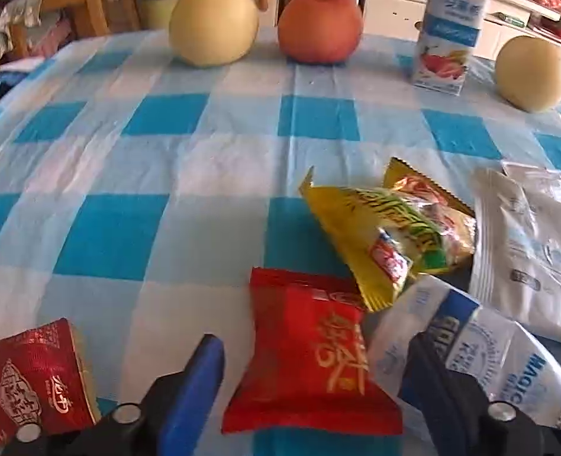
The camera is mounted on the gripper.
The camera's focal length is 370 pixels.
Prompt: which one closer to camera, the worktop located at (110,165) or the red wrapper located at (312,360)? Answer in a sentence.
Response: Depth-wise, of the worktop located at (110,165) and the red wrapper located at (312,360), the nearer is the red wrapper.

Prompt: If I'm looking through this camera, how far away is the point at (415,111)? Answer in a sentence.
Response: The camera sees the point at (415,111) at a depth of 262 mm.

Prompt: How far is the point at (21,103) from me, looking through this camera? Answer in a sentence.
Response: As far as I can tell, the point at (21,103) is 279 mm from the camera.

Prompt: Is it more than 100 mm from the camera to the point at (18,317)?
Response: yes

